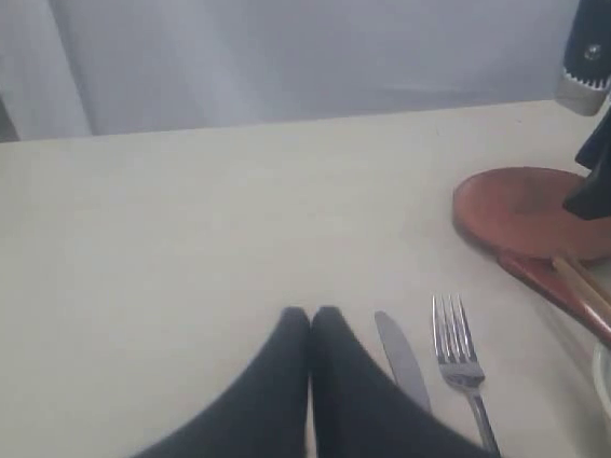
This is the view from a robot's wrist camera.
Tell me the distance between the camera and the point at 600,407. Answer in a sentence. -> The point at 600,407 appears at a camera distance of 31.3 cm.
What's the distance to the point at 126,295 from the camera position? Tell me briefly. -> The depth of the point at 126,295 is 42.2 cm.
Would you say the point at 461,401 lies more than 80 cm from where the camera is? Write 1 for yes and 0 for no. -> 0
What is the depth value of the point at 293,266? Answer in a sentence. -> Measured from the camera, the point at 293,266 is 44.3 cm away.
